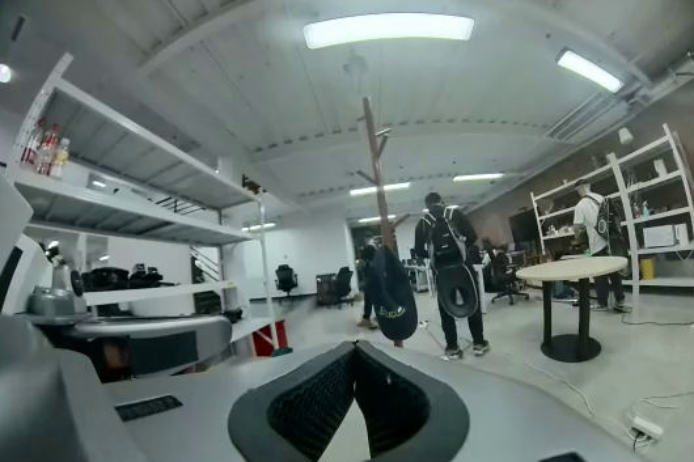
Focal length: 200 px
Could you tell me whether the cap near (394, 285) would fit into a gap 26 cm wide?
yes

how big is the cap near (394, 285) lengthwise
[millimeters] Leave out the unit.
281

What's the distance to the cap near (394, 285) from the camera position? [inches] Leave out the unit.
21.6

